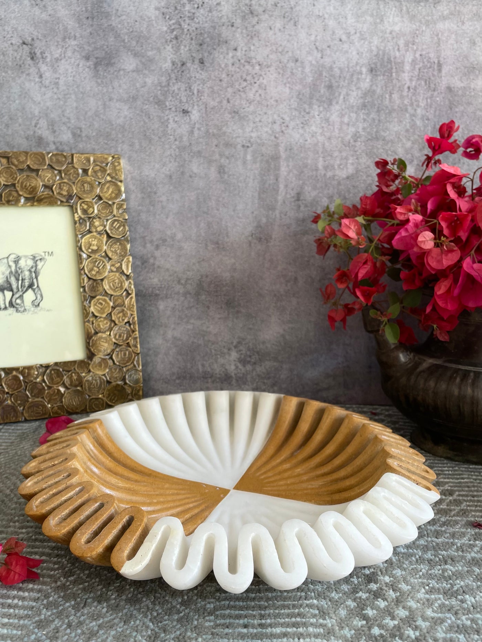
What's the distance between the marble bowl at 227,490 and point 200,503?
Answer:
About 1.1 in.
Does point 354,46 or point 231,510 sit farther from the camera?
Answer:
Point 354,46.
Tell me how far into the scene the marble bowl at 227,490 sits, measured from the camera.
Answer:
About 19.2 in.
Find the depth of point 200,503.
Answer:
About 18.5 in.
